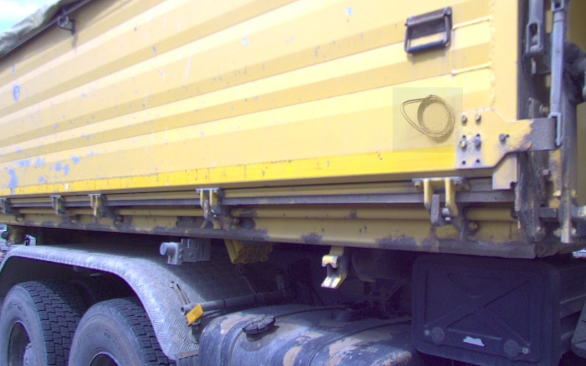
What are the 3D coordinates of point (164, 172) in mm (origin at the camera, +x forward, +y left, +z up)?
(2015, 475, 34)

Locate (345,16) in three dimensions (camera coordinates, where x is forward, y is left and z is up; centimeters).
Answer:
(143, -15, 45)

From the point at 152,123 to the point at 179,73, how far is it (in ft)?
0.77

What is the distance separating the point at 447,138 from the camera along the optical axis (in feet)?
5.11

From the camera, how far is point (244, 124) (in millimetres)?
1957

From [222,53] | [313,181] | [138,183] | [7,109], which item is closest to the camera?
[313,181]

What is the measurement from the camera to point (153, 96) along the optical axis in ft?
6.03

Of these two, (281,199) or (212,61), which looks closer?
(281,199)

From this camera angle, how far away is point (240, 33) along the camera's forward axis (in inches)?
62.6

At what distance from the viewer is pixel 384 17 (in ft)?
4.39

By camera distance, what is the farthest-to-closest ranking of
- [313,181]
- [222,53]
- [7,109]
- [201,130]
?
[7,109]
[201,130]
[222,53]
[313,181]

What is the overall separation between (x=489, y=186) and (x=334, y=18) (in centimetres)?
64

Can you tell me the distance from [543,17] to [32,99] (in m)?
2.94

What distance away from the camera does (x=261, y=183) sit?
1.64m

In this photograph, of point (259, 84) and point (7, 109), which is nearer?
point (259, 84)

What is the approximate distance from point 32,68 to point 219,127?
1.73 m

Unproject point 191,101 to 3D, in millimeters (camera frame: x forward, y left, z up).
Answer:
(1689, 315, 251)

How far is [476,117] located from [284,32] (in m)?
0.64

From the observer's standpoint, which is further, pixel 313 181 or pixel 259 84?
pixel 259 84

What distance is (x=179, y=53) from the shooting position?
5.43 feet

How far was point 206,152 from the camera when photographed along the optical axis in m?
1.71

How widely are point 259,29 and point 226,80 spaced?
51cm

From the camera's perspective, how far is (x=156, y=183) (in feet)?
8.26
